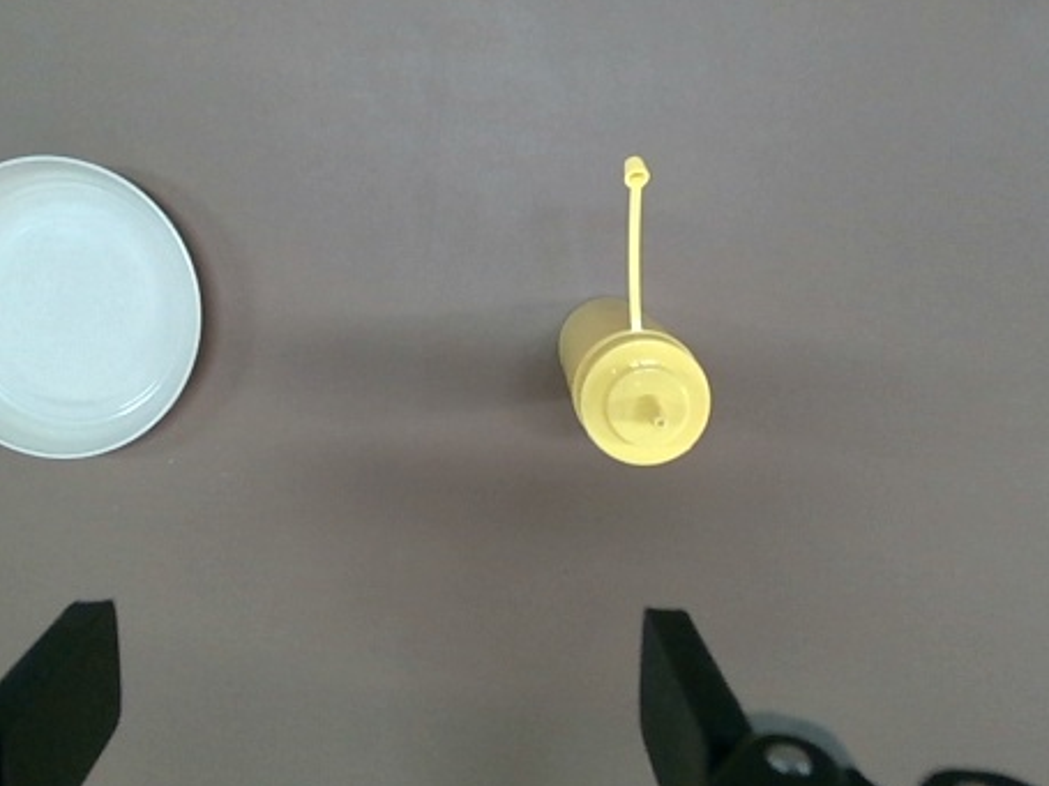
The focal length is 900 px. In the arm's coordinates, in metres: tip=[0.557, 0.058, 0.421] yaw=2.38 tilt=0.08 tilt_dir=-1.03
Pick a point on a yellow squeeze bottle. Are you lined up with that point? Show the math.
Yellow squeeze bottle: at (642, 395)
Where the gripper would land: (470, 334)
Gap right in the image ≈ 0.085 m
Gap up in the image ≈ -0.006 m
Image right, in the arm's axes = (cos(yaw), sin(yaw)) = (cos(2.38), sin(2.38)) = (-0.724, 0.690)
Image up, in the arm's axes = (-sin(yaw), cos(yaw)) = (-0.690, -0.724)
Move = gap right × image right + gap up × image up = 0.085 × (-0.724, 0.690) + (-0.006) × (-0.690, -0.724) = (-0.057, 0.063) m
Goal = tip + move = (0.557, 0.058) + (-0.057, 0.063) = (0.500, 0.121) m
Distance to move = √((-0.057)² + 0.063²) = 0.085 m
Lined up (within 0.02 m)? 0.085 ≥ 0.02, so no
